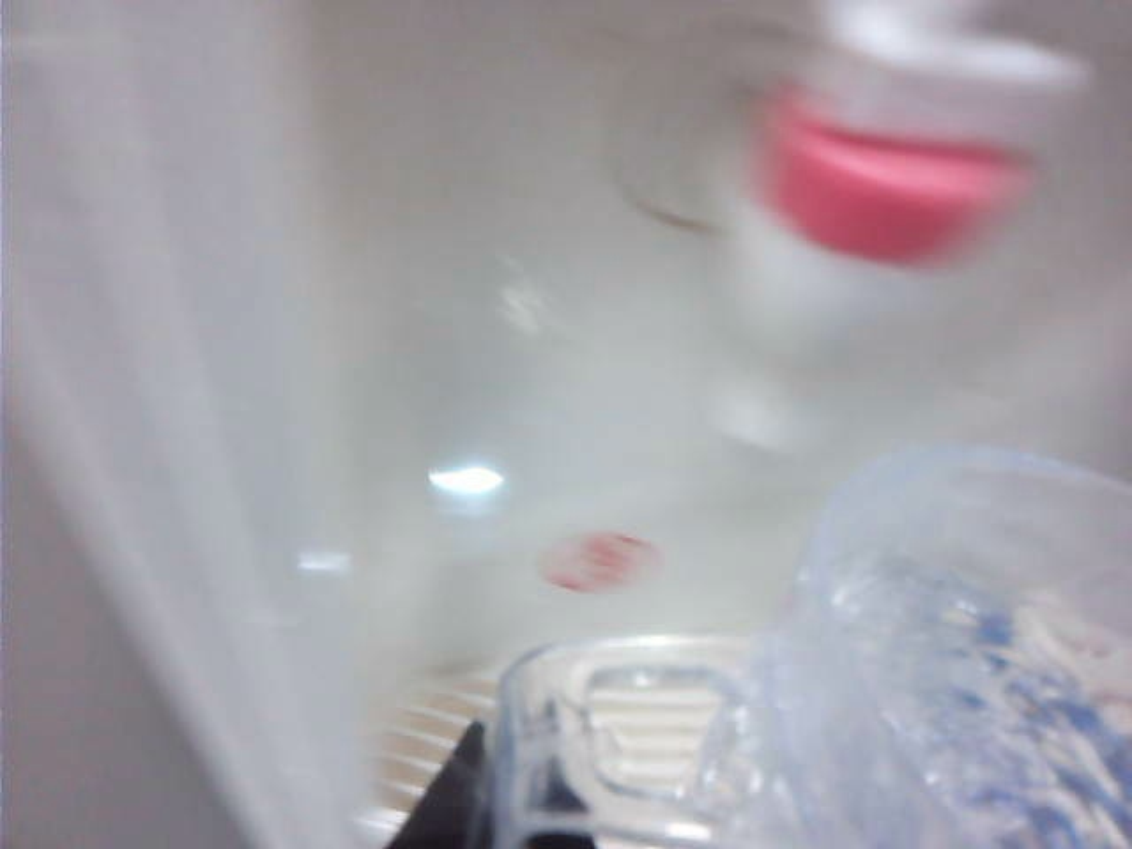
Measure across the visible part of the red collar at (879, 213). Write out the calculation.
Physical size ≈ 1.2 cm
Edge pixels: (867, 259), (901, 138)
Size in pixels = √((901 − 867)² + (259 − 138)²) = 126 px
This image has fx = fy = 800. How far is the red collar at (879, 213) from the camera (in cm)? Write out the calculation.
Depth = focal length × physical size ÷ size in pixels = 800 × 1.2 ÷ 126 = 7.6 cm
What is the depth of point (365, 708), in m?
0.203
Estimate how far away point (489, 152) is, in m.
0.125
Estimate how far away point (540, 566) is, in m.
0.209
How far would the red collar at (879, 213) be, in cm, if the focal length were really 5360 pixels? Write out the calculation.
Depth = focal length × physical size ÷ size in pixels = 5360 × 1.2 ÷ 126 = 51.0 cm
